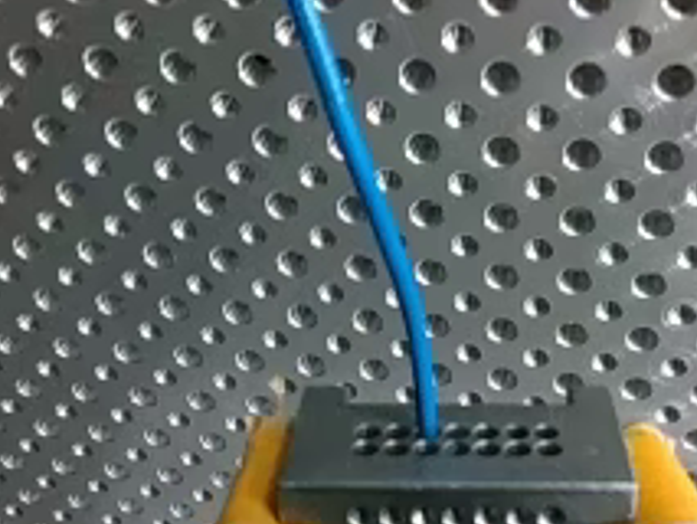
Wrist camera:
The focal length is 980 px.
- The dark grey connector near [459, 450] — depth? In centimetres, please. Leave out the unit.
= 11.6
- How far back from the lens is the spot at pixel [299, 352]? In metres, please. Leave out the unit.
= 0.306
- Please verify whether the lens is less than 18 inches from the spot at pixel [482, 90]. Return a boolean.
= true
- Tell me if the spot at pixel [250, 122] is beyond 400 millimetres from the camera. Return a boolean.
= false
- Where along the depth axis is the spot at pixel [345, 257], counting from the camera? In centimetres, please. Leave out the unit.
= 27.9
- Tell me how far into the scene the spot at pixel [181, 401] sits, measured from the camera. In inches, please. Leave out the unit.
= 13.1
